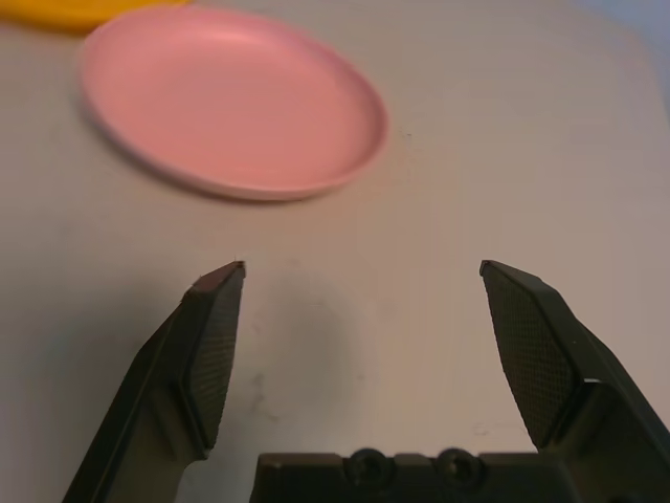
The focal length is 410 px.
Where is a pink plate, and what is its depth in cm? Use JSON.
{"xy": [231, 100], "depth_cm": 28.8}
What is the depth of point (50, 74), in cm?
25.0
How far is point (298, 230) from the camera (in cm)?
24.4
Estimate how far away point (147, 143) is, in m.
0.235
